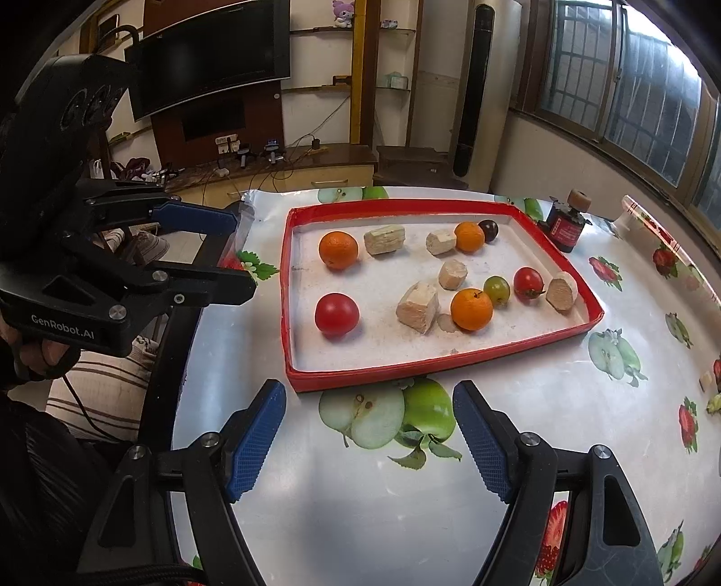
Q1. From the camera's viewpoint, on which side of the red tomato at pixel (336, 312) is the dark round fruit at pixel (489, 226) located: right or left?
A1. Right.

Q2. Reading this photo left to right like a line of text, which comes first, the red tomato at pixel (336, 312) or the dark round fruit at pixel (489, 226)?
A2. The red tomato.

Q3. If the camera may only move in a straight line, which of the dark round fruit at pixel (489, 226) or the red tomato at pixel (336, 312) is the longer trip to bump?
A3. The dark round fruit.

Q4. Making a collage where they overlap and the real depth order is kept, which of the green fruit at pixel (429, 408) or the dark round fruit at pixel (489, 226) goes behind?
A4. The dark round fruit.

